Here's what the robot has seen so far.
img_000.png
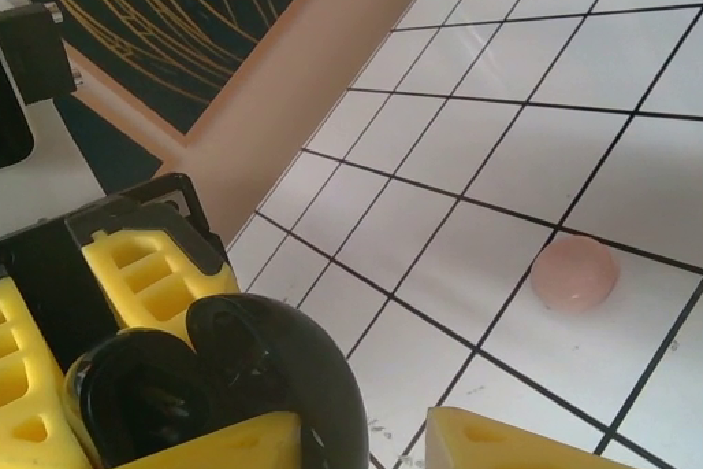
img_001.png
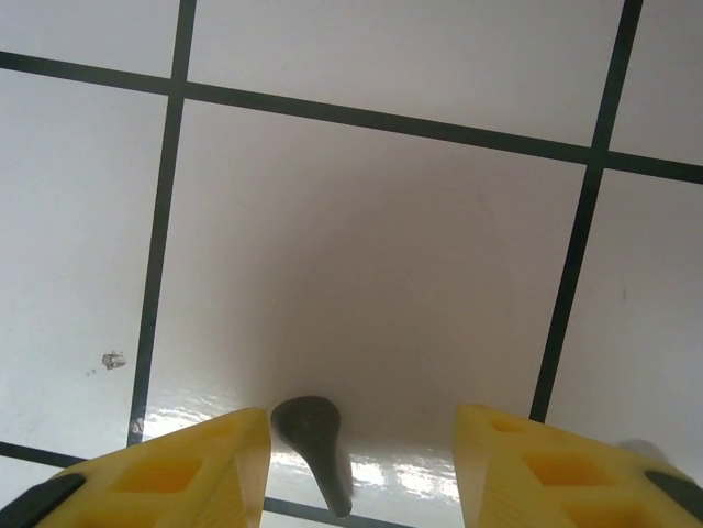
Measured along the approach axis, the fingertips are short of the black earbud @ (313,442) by 5 millimeters.
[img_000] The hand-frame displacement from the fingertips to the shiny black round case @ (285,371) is 13 millimeters left, 14 millimeters up and 1 millimeter forward.
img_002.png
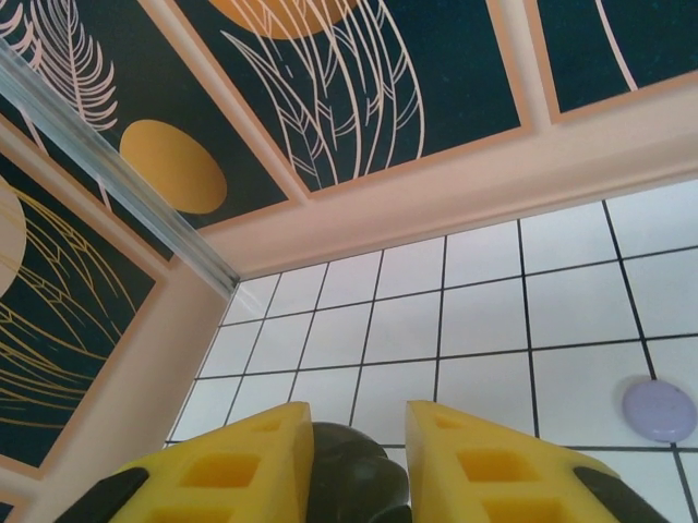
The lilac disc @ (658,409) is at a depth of 339 millimeters.
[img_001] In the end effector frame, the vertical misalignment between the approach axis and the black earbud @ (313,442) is 10 millimeters down.
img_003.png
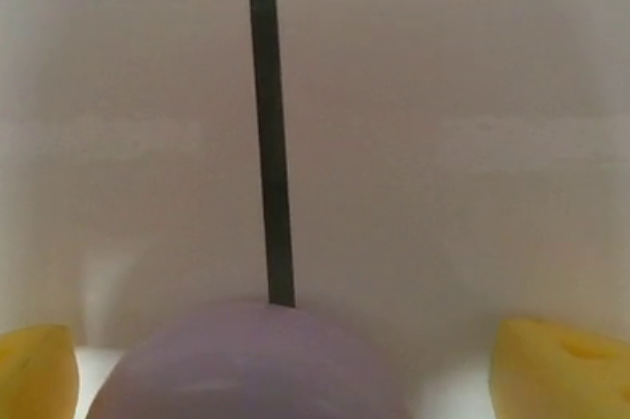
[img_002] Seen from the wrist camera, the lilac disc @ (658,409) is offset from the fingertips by 243 millimeters right.
